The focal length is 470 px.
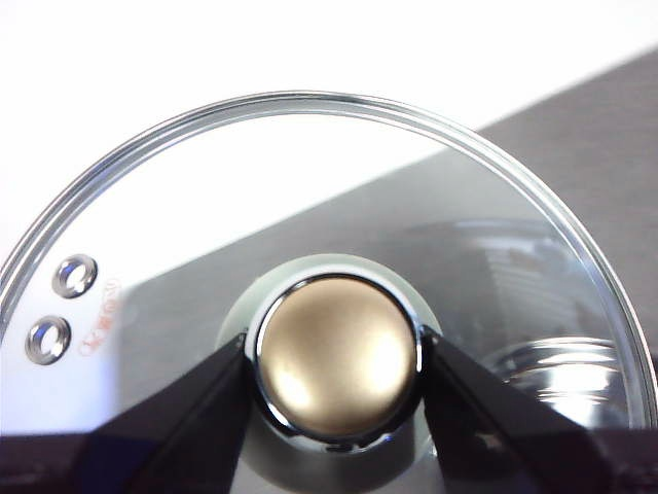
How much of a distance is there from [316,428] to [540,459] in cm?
4.8

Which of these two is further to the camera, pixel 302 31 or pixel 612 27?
pixel 612 27

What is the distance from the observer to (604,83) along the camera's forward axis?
74.7cm

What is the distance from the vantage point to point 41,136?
2.116 feet

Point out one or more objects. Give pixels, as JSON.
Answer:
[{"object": "lid", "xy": [309, 197]}]

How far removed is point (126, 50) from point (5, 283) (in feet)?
1.822

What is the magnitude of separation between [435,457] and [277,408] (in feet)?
0.183

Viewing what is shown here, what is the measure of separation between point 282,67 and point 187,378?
1.997 ft

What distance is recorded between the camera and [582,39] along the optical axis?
70.8 cm

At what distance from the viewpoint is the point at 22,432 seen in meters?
0.176

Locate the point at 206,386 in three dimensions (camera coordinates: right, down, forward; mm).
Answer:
(-26, 28, 95)

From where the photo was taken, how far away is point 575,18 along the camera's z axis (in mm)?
679

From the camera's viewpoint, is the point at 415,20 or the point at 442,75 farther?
the point at 442,75

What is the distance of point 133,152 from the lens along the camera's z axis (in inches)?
7.94

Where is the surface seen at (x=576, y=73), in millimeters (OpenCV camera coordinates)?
(383, -279, 752)

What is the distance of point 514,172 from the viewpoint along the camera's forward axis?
0.624ft

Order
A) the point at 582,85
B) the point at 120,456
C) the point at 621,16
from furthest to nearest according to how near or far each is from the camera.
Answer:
the point at 582,85
the point at 621,16
the point at 120,456

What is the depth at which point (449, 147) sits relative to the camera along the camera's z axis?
0.198 metres
